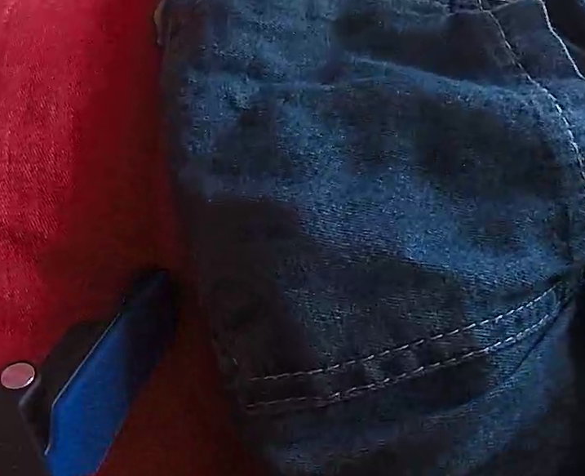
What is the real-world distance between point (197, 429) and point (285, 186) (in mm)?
58

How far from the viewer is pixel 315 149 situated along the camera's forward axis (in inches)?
3.68

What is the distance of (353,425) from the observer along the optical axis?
80mm

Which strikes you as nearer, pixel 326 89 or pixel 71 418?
pixel 71 418

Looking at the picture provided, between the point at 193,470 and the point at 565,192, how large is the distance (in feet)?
0.320

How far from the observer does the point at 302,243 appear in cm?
8.6

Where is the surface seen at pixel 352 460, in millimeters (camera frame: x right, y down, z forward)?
(9, 38, 79)

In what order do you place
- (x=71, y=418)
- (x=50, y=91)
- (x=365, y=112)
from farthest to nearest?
(x=50, y=91) > (x=365, y=112) > (x=71, y=418)

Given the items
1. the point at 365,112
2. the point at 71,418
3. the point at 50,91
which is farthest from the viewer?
the point at 50,91

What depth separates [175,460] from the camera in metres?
0.102

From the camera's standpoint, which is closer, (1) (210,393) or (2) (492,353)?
(2) (492,353)

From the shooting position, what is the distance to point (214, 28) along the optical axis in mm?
106

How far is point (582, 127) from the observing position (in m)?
0.091

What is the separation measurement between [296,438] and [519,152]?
68 millimetres

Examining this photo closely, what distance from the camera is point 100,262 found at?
0.365 ft

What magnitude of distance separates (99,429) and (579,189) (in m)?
0.103

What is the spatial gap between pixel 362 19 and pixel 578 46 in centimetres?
5.8

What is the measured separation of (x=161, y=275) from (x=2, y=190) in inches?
1.84

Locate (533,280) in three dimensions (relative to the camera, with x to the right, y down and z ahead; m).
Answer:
(0.043, 0.009, 0.083)

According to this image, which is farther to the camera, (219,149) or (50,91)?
(50,91)

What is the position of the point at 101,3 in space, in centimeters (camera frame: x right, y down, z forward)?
(-6.1, -6.7, 13.4)

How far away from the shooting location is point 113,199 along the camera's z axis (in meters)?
0.117

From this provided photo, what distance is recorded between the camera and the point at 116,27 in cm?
13.3
